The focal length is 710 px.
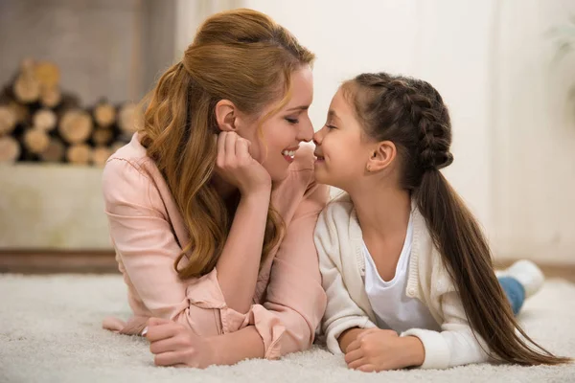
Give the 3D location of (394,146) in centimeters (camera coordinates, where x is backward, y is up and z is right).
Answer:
(-157, 10, 24)

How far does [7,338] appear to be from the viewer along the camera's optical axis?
1601 millimetres

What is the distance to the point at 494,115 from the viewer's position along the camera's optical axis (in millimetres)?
3639

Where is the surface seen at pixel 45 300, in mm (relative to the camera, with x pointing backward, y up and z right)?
(-2258, -345, -768)

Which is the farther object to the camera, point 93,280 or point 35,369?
point 93,280

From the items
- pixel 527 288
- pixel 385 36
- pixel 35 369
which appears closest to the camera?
pixel 35 369

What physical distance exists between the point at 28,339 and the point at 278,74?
0.82m

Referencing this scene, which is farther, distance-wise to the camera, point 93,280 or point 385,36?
point 385,36

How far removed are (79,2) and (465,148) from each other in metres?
2.40

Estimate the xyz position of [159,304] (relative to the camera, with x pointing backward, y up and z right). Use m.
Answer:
(-1.48, -0.24, -0.27)

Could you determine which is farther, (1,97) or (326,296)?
(1,97)

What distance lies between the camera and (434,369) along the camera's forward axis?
4.67 ft

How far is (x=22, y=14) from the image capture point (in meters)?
4.11

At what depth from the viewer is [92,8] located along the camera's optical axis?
4.23 meters

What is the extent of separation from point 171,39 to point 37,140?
91 centimetres

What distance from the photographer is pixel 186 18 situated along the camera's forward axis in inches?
143

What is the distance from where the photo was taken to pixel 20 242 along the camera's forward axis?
3.61 metres

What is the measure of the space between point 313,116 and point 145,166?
1.85 metres

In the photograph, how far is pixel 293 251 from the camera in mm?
1652

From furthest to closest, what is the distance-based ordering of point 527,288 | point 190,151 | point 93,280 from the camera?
point 93,280 > point 527,288 > point 190,151

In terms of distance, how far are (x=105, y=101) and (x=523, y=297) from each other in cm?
264

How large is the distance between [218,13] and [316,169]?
421 millimetres

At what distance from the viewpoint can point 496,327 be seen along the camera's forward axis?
145 centimetres
